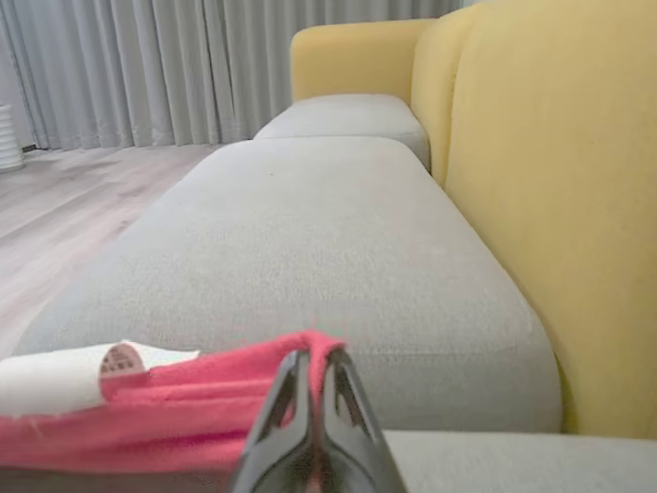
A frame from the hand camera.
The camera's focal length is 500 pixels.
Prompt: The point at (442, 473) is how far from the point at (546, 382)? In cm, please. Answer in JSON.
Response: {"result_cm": 24.0}

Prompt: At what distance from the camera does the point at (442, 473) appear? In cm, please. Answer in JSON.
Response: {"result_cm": 26.0}

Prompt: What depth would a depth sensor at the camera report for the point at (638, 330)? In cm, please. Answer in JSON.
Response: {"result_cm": 39.1}

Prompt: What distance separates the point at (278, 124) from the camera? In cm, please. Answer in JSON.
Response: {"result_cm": 183.5}

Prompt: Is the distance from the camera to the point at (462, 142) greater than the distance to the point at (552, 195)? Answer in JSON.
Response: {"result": true}

